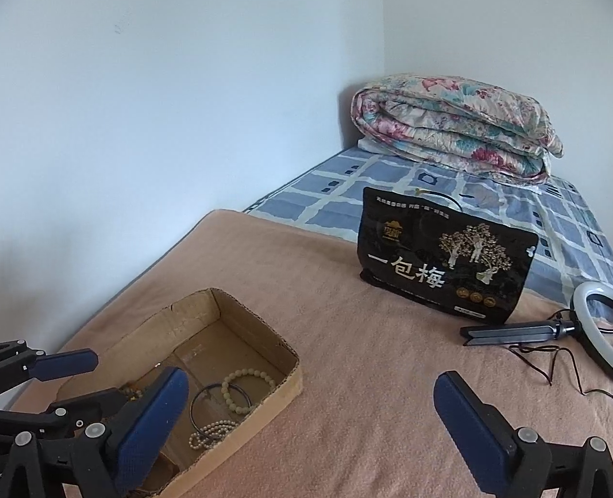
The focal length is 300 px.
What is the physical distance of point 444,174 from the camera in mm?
867

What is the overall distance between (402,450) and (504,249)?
256 mm

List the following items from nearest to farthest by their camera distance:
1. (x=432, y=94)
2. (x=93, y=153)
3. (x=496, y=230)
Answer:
1. (x=496, y=230)
2. (x=93, y=153)
3. (x=432, y=94)

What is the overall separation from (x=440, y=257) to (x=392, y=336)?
118 millimetres

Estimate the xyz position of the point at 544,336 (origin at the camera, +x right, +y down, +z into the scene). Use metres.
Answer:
(0.340, 0.112, 0.308)

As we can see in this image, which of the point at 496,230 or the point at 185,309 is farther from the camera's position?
the point at 185,309

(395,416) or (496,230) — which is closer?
(395,416)

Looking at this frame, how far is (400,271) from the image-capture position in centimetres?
38.9

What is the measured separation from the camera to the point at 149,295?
438 millimetres

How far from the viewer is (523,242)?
280mm

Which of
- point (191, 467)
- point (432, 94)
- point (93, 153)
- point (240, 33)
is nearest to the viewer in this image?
point (191, 467)

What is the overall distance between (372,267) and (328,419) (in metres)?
0.22

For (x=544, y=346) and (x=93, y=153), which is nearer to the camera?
(x=544, y=346)

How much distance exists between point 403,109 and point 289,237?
66.6cm

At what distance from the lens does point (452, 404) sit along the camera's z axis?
8.5 cm

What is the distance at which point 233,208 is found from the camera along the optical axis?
68.0 centimetres

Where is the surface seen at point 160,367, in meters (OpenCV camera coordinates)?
(-0.186, 0.145, 0.320)

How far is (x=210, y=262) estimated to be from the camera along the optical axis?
0.50 meters

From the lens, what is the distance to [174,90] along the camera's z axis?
0.45 metres

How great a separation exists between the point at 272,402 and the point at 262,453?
2.48 inches

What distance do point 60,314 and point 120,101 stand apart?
1.173 ft

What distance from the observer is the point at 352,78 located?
99.1 centimetres

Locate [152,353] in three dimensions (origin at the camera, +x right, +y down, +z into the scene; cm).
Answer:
(-19.3, 12.6, 31.8)
